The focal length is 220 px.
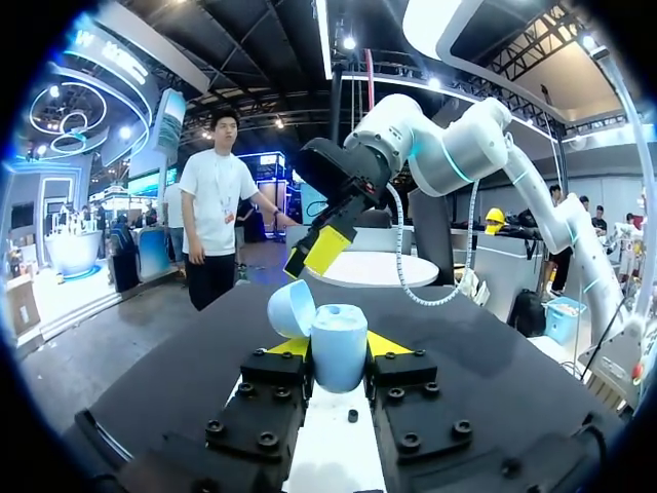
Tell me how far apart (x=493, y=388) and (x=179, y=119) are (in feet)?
13.125

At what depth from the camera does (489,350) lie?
0.270 metres

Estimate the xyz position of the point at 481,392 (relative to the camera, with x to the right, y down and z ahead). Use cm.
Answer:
(18.1, 17.8, 18.4)

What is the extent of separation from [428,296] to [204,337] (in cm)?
53.2

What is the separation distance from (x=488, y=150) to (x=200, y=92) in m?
4.214

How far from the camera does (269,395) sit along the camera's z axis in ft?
0.197

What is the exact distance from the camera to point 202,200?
3.321 ft

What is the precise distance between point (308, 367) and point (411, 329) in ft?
1.121

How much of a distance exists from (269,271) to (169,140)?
2.574 m

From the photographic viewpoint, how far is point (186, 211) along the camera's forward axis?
0.954 metres

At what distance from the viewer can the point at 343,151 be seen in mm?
245

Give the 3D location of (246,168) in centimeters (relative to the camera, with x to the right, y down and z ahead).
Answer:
(-59.6, -53.8, 124.9)

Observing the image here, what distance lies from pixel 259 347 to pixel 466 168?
1.393 ft

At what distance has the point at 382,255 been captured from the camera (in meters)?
1.276

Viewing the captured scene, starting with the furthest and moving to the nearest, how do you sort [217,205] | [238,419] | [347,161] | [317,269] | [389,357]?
[217,205] → [347,161] → [317,269] → [389,357] → [238,419]

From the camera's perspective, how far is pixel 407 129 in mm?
289

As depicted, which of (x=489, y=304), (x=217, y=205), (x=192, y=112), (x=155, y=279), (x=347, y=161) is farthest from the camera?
(x=192, y=112)

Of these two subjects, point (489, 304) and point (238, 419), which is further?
point (489, 304)

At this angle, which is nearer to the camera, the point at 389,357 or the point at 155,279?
the point at 389,357

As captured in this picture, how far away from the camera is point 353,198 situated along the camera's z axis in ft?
0.658

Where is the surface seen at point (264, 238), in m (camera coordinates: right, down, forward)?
(-1.852, -0.318, 5.192)

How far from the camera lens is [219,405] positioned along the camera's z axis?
0.553 feet

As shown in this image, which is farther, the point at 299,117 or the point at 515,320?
the point at 299,117
